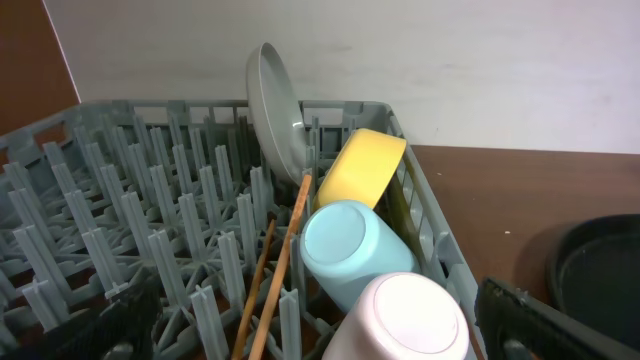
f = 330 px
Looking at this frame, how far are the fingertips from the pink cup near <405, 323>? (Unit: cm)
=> 8.8 cm
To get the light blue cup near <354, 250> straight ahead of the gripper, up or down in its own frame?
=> Down
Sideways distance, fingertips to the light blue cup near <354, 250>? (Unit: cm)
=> Right by 2.1 cm
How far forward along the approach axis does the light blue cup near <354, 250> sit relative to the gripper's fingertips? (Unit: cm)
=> 9.2 cm
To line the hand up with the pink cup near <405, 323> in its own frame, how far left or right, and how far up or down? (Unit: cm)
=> Right by 4.3 cm, down by 6.3 cm
